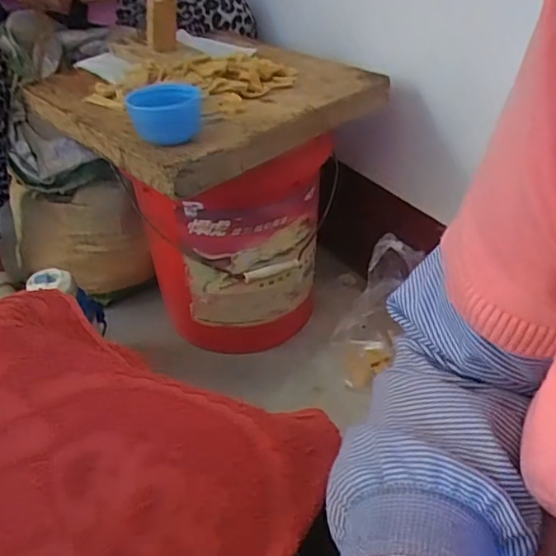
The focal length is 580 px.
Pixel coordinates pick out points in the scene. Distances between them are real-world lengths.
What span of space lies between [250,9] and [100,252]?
1.765ft

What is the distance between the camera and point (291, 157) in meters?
0.72

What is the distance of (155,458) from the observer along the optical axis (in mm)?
300

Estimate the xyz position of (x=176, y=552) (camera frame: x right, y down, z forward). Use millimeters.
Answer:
(-51, 138, 292)

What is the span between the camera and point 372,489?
24.8 cm

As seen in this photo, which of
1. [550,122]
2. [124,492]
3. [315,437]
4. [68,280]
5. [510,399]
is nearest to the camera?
[550,122]

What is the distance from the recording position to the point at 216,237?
2.618ft

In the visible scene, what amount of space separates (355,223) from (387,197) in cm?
6.9

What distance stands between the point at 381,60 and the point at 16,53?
0.69 metres

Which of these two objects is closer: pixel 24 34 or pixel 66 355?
pixel 66 355

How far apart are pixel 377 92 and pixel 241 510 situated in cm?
62.4

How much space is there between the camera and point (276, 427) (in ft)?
1.16

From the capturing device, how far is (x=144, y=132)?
0.64 meters

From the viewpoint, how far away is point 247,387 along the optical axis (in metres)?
0.88

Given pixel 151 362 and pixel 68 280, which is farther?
pixel 151 362

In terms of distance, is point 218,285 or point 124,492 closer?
point 124,492

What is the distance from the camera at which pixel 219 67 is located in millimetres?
792

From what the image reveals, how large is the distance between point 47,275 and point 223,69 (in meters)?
0.37

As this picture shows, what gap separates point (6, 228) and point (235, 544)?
114.2cm

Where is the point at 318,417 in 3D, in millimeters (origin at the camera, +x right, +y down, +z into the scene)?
(27, 94, 391)

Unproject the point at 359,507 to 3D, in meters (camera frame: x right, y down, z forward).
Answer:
(0.034, 0.097, 0.246)

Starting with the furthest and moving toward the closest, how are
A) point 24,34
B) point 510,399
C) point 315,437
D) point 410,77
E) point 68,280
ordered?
point 410,77 → point 24,34 → point 68,280 → point 315,437 → point 510,399

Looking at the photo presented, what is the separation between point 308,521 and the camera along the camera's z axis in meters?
0.31
